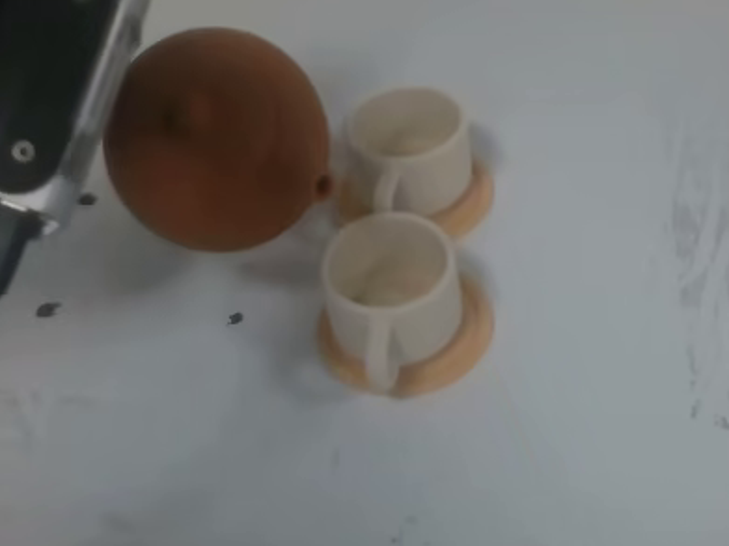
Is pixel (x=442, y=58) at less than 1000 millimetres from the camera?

yes

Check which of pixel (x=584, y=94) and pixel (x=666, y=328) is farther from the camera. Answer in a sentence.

The more distant is pixel (x=584, y=94).

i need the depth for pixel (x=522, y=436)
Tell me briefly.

Approximately 425 millimetres.

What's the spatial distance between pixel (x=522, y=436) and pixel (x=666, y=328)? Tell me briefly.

78 millimetres or so.

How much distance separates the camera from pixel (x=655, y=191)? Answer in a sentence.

The depth is 509 millimetres.

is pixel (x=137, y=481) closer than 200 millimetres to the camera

no

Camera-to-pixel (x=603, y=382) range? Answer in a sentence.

It's about 438 millimetres away.

